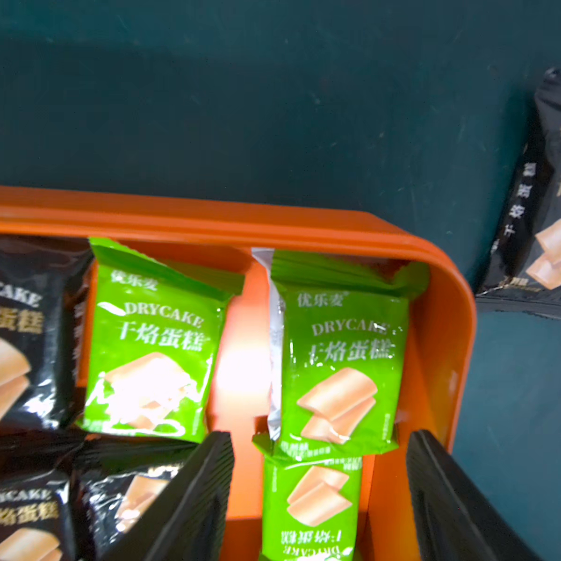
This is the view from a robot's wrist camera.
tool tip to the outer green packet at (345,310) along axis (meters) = 0.029
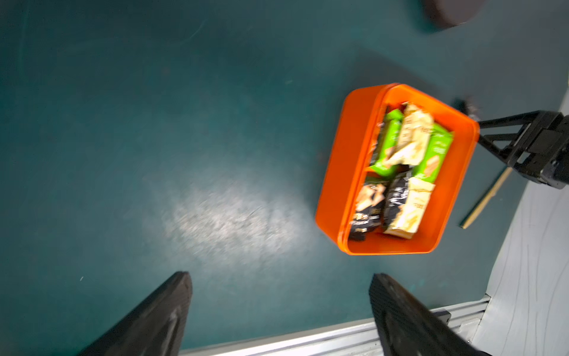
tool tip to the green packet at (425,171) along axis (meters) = 0.195
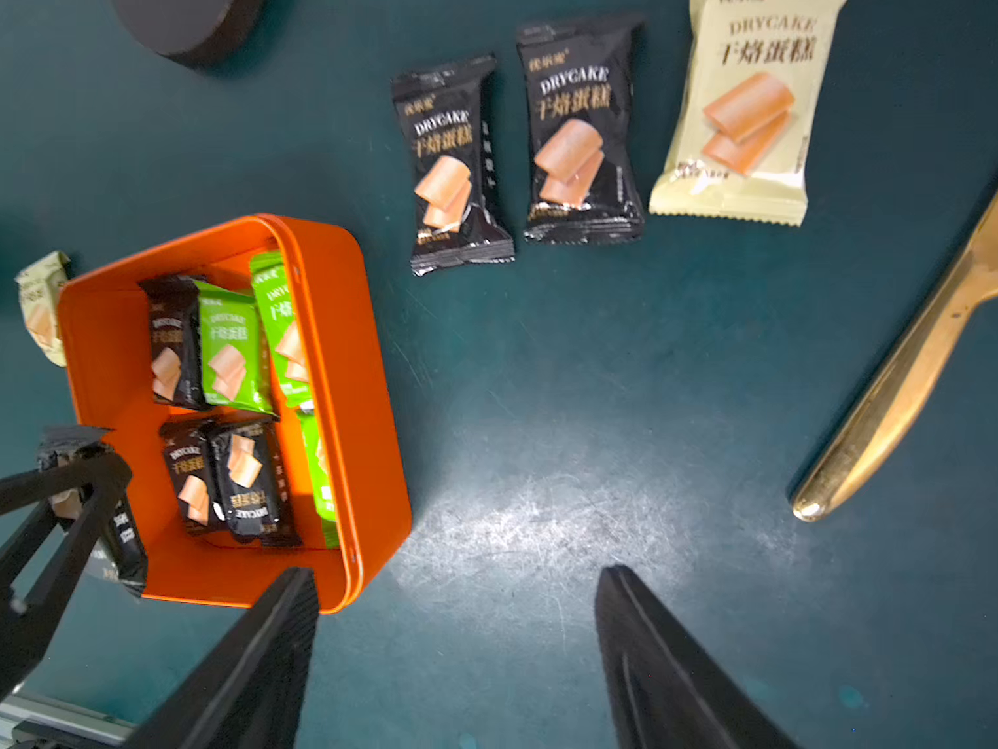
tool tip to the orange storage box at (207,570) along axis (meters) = 0.133
